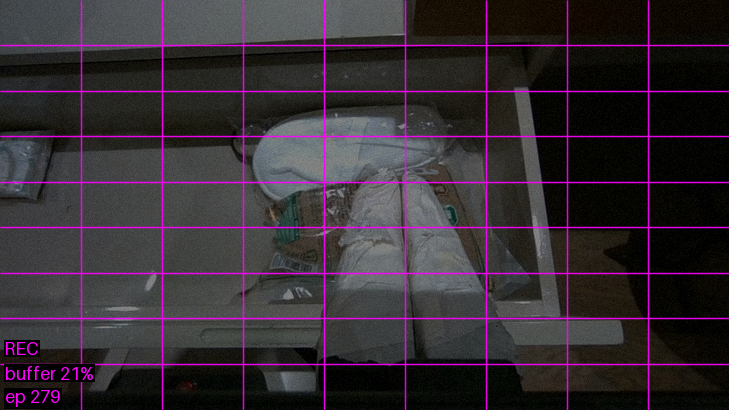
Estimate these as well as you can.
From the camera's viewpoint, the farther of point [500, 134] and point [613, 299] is point [613, 299].
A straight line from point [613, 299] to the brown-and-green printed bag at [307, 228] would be 30.8 inches long.
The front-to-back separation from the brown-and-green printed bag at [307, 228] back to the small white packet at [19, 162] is 2.8 inches.
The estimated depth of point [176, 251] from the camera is 21.0 inches.
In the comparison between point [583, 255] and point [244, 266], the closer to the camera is point [244, 266].
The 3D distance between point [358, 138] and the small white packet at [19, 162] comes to 19.7 inches.
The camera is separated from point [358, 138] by 19.8 inches.
